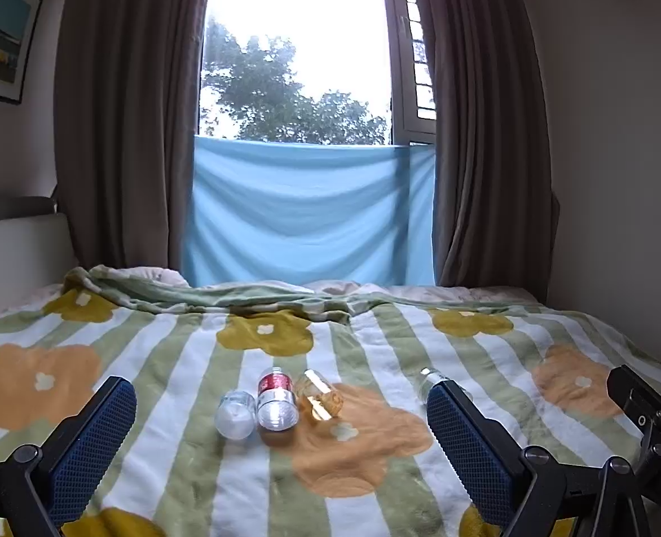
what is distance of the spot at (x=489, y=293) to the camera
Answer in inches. 50.1
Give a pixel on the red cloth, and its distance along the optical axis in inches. Can't see any red cloth
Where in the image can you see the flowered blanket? (x=227, y=499)
